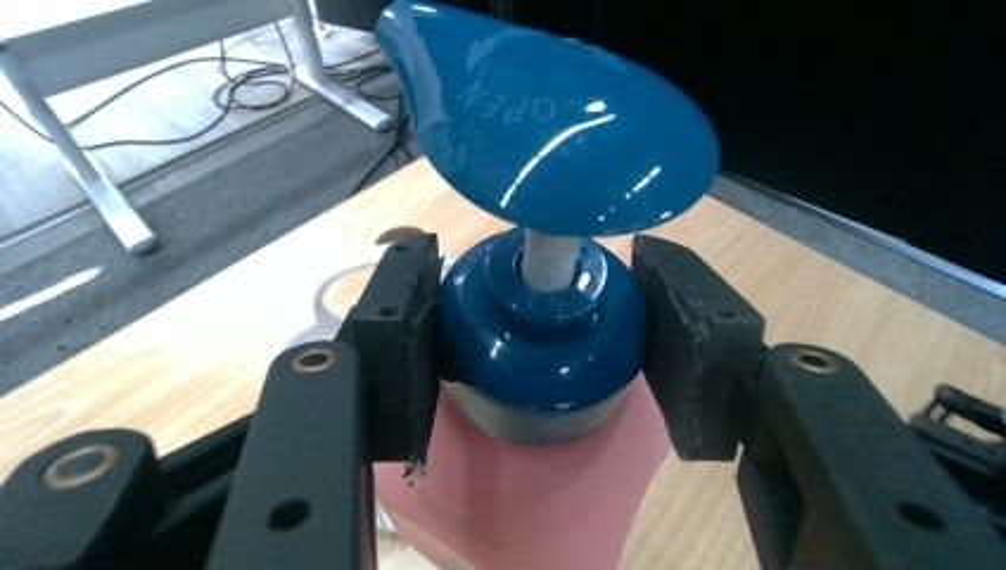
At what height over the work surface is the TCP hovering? To bring its tips level with the work surface, the hand must descend 23.1 cm.
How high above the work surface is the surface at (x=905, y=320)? The surface at (x=905, y=320) is 0.0 cm above the work surface.
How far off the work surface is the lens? The camera is 32.1 cm above the work surface.
